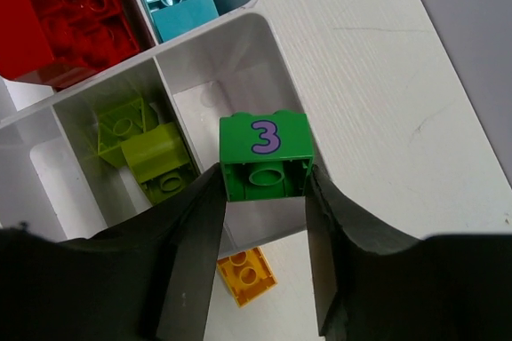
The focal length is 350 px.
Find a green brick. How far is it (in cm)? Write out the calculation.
Position in the image: (265, 149)
Endpoints: (219, 158), (313, 152)
Apparent size = √((313 - 219)² + (158 - 152)²) = 94 px
Physical size ≈ 3.5 cm
Distance from the camera = focal length × physical size / apparent size = 350 × 3.5 / 94 = 13.0 cm
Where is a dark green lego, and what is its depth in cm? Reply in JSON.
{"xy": [156, 154], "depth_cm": 19.3}
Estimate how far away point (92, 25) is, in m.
0.17
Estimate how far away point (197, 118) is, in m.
0.26
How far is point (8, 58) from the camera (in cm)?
12.4
